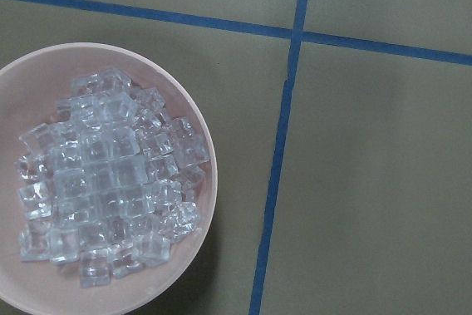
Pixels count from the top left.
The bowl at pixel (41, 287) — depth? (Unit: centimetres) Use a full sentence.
The estimated depth of the bowl at pixel (41, 287) from the camera is 30 cm.
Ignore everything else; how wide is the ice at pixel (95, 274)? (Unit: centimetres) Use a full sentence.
To fit around the ice at pixel (95, 274), the fingers should spread 2 cm.
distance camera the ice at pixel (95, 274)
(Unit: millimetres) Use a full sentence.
Along the camera's viewing axis, the ice at pixel (95, 274) is 317 mm out.
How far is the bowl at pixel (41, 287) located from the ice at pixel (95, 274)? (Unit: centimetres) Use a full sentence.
The direct distance between the bowl at pixel (41, 287) and the ice at pixel (95, 274) works out to 4 cm.
